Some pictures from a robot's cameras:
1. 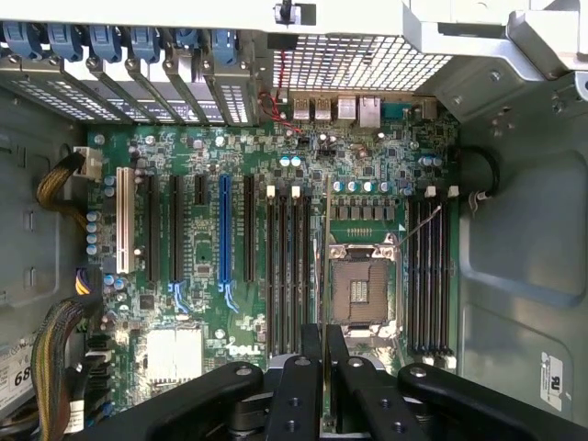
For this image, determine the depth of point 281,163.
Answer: It's 307 millimetres away.
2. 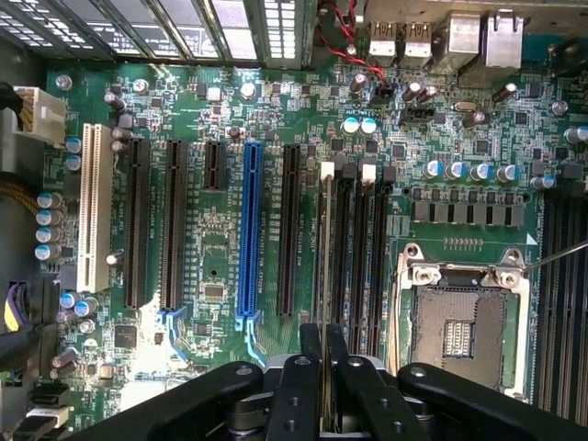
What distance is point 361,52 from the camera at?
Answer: 191 millimetres, roughly.
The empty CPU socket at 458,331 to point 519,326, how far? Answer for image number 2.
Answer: My estimate is 34 millimetres.
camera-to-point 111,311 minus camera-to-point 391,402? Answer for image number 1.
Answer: Point 111,311 is farther by 220 millimetres.
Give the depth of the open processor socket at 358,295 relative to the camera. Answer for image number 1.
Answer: Somewhere near 316 millimetres.
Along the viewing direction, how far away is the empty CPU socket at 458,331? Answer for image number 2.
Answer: Roughly 196 millimetres.
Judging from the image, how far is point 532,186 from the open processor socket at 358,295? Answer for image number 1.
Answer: About 155 millimetres apart.
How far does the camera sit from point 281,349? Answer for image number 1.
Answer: The depth is 309 millimetres.
